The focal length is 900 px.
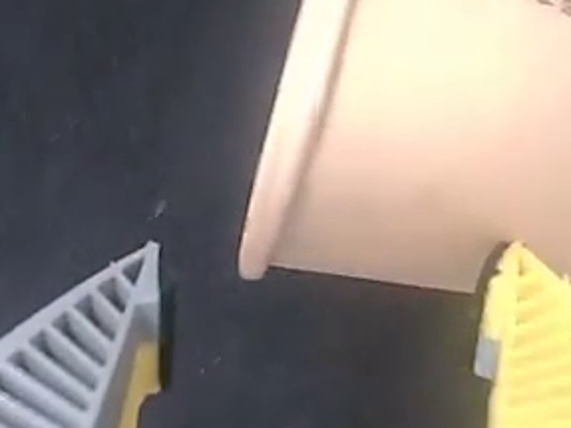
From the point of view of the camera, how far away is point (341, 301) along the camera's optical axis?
0.622ft

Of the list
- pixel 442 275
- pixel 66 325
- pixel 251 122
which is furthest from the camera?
pixel 251 122

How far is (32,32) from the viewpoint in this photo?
18.7 centimetres

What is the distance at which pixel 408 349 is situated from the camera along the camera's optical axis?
0.622ft

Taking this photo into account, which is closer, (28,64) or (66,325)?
(66,325)

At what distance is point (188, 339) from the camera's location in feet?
0.64

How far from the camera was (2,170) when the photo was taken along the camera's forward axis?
19.5 centimetres

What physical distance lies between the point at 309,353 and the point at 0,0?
99 mm

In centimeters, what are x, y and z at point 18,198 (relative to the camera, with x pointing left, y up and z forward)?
(5.8, 0.3, 19.5)

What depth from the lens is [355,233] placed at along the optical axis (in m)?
0.14

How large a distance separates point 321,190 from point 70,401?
0.05 m

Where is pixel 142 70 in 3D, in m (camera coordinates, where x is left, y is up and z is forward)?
(0.030, 0.030, 0.186)

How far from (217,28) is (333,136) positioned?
6.6cm

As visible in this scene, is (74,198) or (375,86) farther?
(74,198)

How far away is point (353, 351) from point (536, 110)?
3.15 inches

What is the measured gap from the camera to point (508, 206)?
0.440 feet

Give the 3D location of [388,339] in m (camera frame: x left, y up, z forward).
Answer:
(-0.021, -0.026, 0.190)

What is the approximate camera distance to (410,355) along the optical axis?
0.19 meters

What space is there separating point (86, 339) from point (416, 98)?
0.177 feet

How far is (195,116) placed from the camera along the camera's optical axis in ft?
0.61

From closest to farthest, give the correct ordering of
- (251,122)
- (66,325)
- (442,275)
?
(66,325) → (442,275) → (251,122)

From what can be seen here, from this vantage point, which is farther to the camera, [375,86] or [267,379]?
[267,379]

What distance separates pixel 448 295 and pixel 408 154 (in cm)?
6.6
